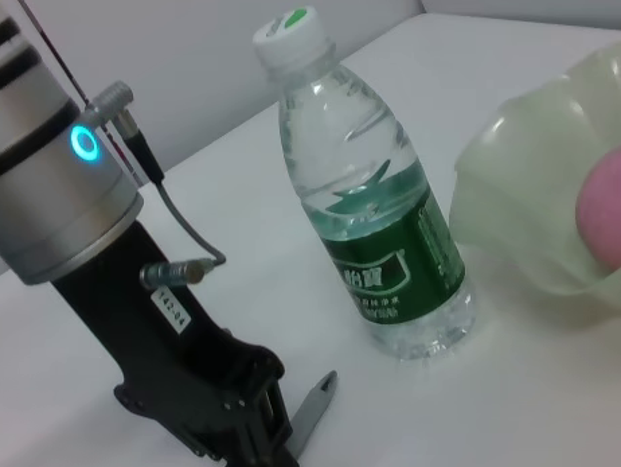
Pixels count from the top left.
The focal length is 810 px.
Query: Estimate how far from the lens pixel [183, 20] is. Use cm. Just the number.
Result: 82.4
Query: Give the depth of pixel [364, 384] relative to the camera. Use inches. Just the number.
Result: 16.5
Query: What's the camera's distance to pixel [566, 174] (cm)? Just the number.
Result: 46.1
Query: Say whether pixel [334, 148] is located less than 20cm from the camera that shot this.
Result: No.
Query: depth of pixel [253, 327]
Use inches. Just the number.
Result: 20.1
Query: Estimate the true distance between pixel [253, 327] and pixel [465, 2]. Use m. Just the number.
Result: 0.450
